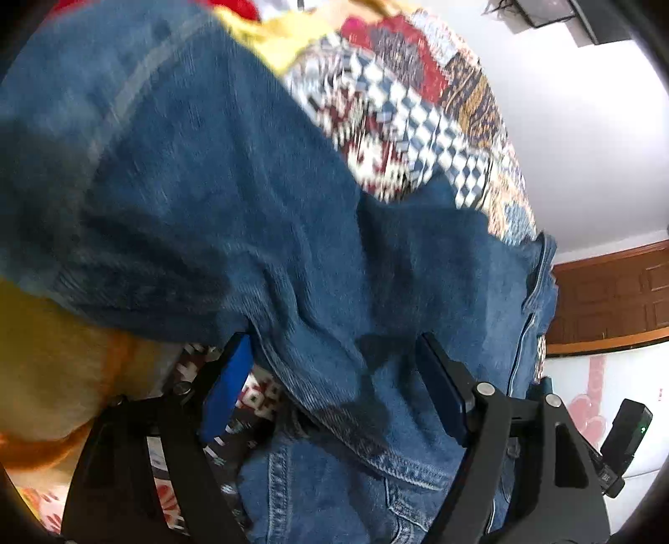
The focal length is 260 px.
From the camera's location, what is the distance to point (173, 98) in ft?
0.21

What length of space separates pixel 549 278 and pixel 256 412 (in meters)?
0.40

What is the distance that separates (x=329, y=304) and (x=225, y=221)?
0.06m

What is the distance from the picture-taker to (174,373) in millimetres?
81

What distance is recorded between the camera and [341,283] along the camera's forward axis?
0.401 ft

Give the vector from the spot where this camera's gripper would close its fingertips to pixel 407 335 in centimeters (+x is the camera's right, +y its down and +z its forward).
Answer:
(3.8, 0.1, 0.1)

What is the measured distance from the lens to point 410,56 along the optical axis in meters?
0.26

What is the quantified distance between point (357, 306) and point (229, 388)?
72 millimetres

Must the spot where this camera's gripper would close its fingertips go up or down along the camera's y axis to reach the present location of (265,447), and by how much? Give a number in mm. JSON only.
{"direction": "down", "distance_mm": 61}

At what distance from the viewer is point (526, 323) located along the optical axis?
0.847 ft

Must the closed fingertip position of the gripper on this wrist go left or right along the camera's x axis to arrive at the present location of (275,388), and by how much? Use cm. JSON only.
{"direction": "left", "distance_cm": 3.3}

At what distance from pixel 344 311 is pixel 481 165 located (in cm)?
25.2

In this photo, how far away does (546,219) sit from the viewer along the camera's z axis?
145.5cm

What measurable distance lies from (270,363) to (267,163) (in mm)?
83

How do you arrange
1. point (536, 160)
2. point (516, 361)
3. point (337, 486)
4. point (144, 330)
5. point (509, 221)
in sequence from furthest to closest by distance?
point (536, 160)
point (509, 221)
point (516, 361)
point (337, 486)
point (144, 330)

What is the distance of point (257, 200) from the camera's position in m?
0.10

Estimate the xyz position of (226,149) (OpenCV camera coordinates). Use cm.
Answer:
(-4.2, -4.7, 8.6)

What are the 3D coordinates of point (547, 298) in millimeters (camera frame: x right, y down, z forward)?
(327, 44, 295)

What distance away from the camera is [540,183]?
4.056 ft

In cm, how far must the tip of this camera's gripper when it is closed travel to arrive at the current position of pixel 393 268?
4.7

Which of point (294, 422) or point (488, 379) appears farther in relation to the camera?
point (488, 379)

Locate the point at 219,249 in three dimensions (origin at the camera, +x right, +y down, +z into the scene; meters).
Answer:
(-0.043, -0.007, 0.087)

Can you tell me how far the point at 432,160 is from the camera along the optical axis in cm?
21.1

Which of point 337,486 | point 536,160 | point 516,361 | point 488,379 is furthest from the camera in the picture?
point 536,160

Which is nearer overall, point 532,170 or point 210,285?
point 210,285

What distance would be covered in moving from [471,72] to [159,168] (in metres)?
0.57

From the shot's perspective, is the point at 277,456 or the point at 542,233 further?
the point at 542,233
